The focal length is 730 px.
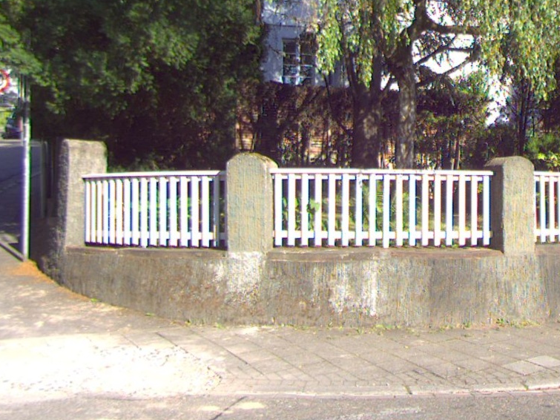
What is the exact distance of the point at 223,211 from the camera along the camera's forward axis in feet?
26.3

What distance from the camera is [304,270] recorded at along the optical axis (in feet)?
25.3

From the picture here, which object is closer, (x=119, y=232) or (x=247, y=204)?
(x=247, y=204)

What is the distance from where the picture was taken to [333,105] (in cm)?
2096

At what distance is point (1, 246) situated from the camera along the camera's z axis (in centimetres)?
1171

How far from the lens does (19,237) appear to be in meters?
11.2

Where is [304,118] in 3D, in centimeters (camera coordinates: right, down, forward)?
(72, -248, 2081)

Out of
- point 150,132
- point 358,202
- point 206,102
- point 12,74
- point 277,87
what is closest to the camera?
point 358,202

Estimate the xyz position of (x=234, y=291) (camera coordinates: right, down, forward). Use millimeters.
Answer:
(-441, 820, 7954)

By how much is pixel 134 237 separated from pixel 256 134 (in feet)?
38.7

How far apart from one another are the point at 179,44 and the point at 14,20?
2743 mm

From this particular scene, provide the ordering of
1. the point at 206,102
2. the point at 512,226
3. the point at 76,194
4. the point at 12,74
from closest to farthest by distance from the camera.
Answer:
the point at 512,226 → the point at 76,194 → the point at 12,74 → the point at 206,102

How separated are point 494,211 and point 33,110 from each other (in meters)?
10.0

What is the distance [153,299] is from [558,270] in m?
4.52

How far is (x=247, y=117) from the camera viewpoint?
2033cm

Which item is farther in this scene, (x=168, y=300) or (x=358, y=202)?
(x=358, y=202)

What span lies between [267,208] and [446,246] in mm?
1991

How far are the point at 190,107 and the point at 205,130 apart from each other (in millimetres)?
1517

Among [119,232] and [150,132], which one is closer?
[119,232]

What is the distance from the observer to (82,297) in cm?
876

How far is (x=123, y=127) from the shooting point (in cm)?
1560

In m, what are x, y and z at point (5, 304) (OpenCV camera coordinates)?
(-2.78, 0.94, 8.43)

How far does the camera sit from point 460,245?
25.8ft
